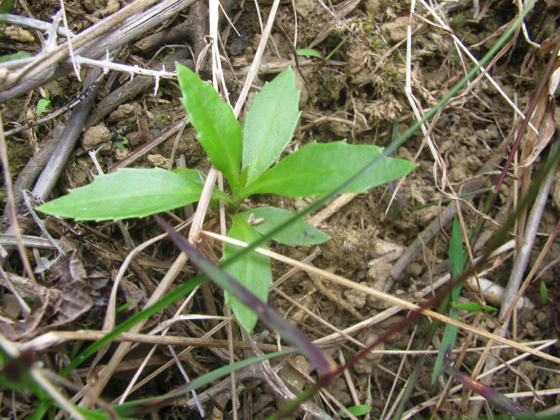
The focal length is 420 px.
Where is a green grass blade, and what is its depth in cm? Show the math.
Location: (252, 303)
Edge pixels: (158, 221), (332, 369)
Span in pixels = √((332 − 158)² + (369 − 221)²) = 228 px
Physical span ≈ 4.9 cm
Distance from the camera = focal length × physical span ÷ span in pixels = 420 × 4.9 ÷ 228 = 9.0 cm
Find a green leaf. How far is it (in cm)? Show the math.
Location: (126, 196)
Edge pixels: (38, 209), (227, 198)
Span in pixels = √((227 − 38)² + (209 − 198)²) = 189 px
Physical span ≈ 5.2 cm
Distance from the camera = focal length × physical span ÷ span in pixels = 420 × 5.2 ÷ 189 = 11.6 cm
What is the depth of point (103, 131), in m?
0.144
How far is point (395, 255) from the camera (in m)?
0.164
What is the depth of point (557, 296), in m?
0.166
